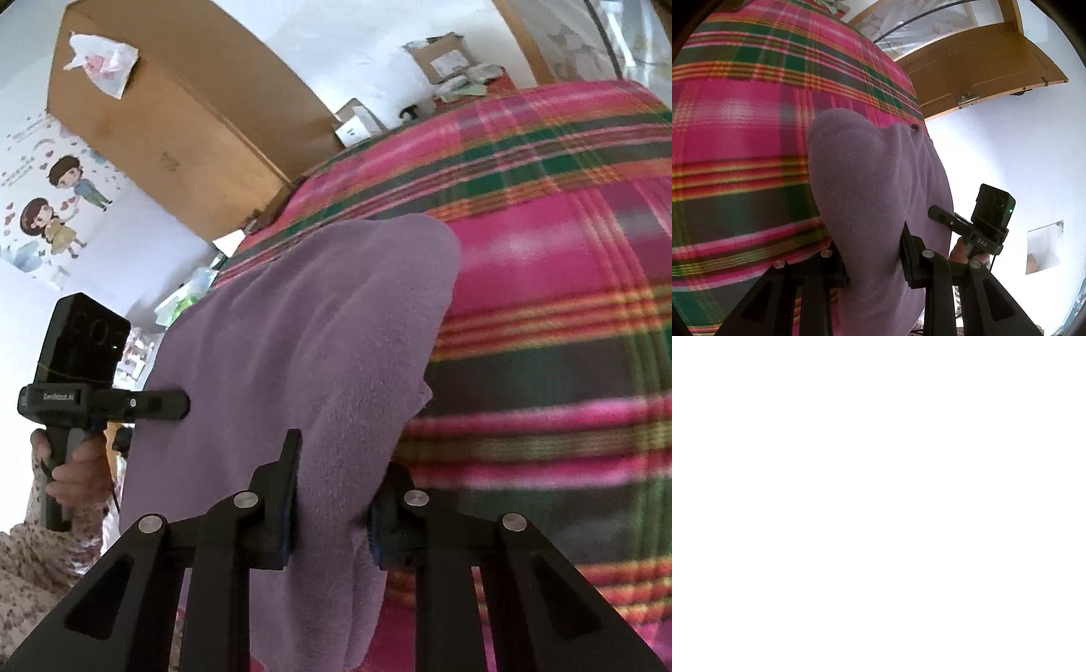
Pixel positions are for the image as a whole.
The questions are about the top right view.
What distance separates point x=842, y=246 from the camera?

88 millimetres.

Measure the lilac fleece garment @ x=868, y=186 to the brown wooden door @ x=982, y=64, straight line.

1476 millimetres.

How far are point x=788, y=235 and point x=842, y=246 from each other?

79 millimetres.

Determine whether the brown wooden door @ x=982, y=64 or the lilac fleece garment @ x=868, y=186 is closer to the camera.

The lilac fleece garment.

Identify whichever of point x=876, y=101 and point x=788, y=235 lies farther from the camera.

Point x=876, y=101.

Not the pixel distance, the real one: how far is point x=876, y=101 from point x=989, y=134?

1209 millimetres.

